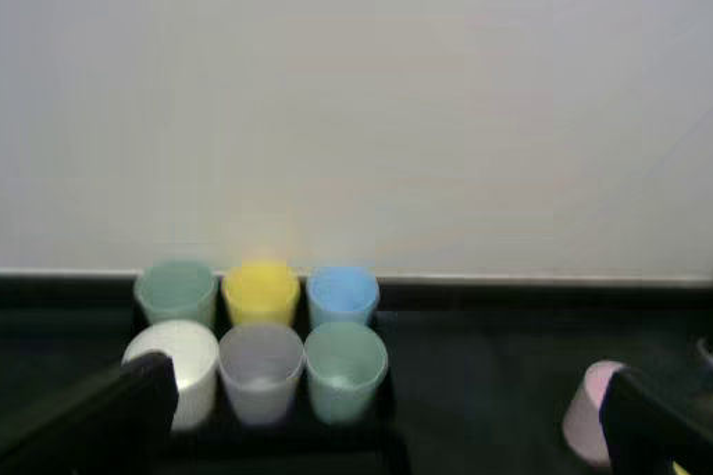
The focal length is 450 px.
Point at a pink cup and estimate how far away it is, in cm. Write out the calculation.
Pixel: (584, 432)
Edge pixels: (584, 458), (597, 362)
Span in pixels = √((597 − 584)² + (458 − 362)²) = 97 px
Physical span ≈ 10.4 cm
Depth = focal length × physical span ÷ span in pixels = 450 × 10.4 ÷ 97 = 48.2 cm
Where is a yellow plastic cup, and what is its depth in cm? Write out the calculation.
Pixel: (261, 289)
Edge pixels: (224, 293), (299, 293)
Span in pixels = 299 − 224 = 75 px
Physical span ≈ 8.0 cm
Depth = focal length × physical span ÷ span in pixels = 450 × 8.0 ÷ 75 = 48.0 cm
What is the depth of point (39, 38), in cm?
38.1
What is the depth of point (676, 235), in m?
0.595
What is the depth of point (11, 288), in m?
0.506
